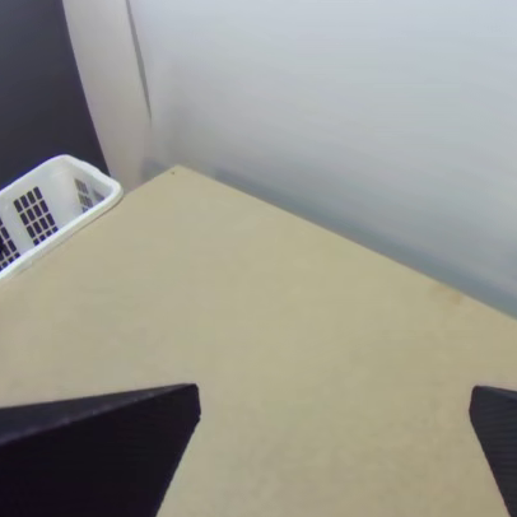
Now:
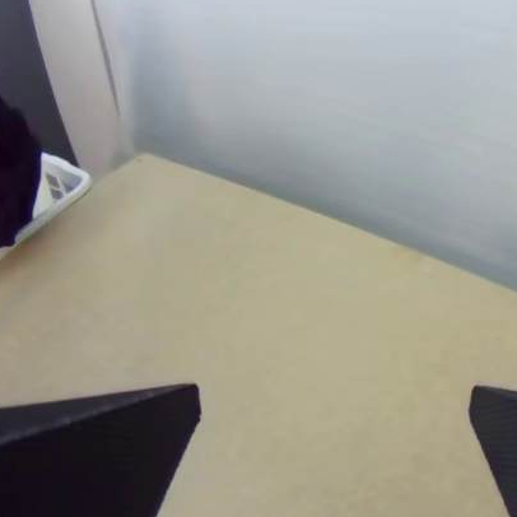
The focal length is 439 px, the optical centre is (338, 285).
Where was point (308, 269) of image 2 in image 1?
[342, 300]
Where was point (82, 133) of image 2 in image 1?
[113, 141]
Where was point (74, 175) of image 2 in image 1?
[104, 183]
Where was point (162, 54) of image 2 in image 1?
[198, 64]
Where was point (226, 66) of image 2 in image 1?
[263, 83]
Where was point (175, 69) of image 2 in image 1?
[210, 81]
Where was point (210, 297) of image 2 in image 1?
[241, 323]
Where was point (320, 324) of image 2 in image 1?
[352, 359]
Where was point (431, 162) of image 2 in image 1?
[468, 196]
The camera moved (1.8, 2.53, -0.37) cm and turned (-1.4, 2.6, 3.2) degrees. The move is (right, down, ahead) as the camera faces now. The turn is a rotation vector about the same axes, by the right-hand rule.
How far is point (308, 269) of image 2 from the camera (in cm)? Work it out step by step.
Same point in image 1: (342, 300)
Lens distortion: small
Without the rotation = (342, 300) rotated by (1.4, -2.6, -3.2) degrees = (323, 290)
Disparity in y = 290 - 269 = 21 px
Pixels from centre = 290 - 285 = 5 px
Depth = (focal length · move down - pixels from centre · move ahead) / disparity = (439 · 2.53 - 5 · (-0.37)) / 21 = (1110.67 - (-1.85)) / 21 = 1112.52 / 21 = 53.0 cm
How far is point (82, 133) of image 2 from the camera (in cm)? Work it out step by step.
Same point in image 1: (113, 141)
Lens distortion: too large to triangulate
Depth by eye ≈ 129.8 cm
